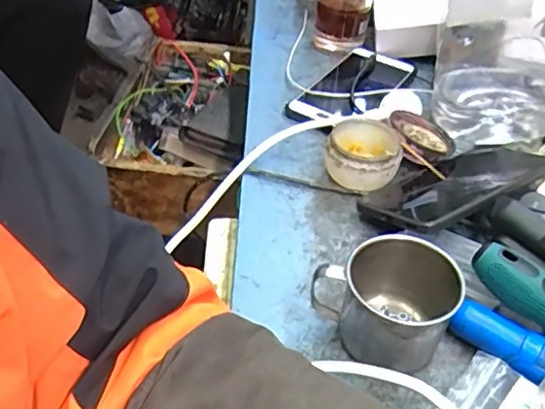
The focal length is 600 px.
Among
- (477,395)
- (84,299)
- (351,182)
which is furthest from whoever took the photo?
(351,182)

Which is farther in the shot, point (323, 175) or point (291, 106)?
point (291, 106)

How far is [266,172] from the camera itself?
1.703 feet

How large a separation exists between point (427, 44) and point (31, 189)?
0.52 m

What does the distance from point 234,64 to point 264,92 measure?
233 millimetres

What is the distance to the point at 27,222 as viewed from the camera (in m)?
0.25

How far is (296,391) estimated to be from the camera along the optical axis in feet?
0.87

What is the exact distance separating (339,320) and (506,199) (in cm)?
15.7

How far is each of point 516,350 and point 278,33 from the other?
0.48 meters

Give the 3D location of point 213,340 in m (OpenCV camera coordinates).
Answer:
(-0.029, 0.067, 0.291)

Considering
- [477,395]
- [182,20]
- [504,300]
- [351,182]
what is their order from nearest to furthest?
[477,395] < [504,300] < [351,182] < [182,20]

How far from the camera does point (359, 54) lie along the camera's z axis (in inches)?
27.54

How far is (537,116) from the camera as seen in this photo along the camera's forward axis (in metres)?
0.56

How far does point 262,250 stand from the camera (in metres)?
0.45

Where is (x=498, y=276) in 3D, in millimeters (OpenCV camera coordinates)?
(148, 47, 391)

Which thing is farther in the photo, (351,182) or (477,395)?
(351,182)

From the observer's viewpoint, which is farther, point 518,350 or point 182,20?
point 182,20

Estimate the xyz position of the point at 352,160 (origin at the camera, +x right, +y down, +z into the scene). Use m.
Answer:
(0.064, -0.035, 0.486)

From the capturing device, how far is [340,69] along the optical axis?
719 mm

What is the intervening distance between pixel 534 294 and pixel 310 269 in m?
0.15

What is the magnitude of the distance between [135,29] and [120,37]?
2.21 inches

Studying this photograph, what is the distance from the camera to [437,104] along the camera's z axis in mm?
561

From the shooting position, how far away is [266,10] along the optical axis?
30.74 inches
